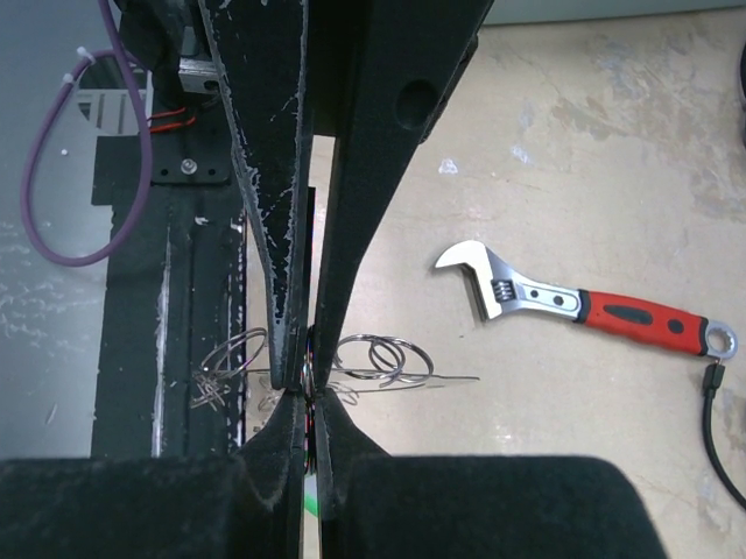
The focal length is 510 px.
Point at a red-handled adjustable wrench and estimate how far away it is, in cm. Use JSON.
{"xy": [656, 325], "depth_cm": 40.7}
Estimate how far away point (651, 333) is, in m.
0.405
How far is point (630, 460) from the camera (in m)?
0.392
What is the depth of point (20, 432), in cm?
37.4
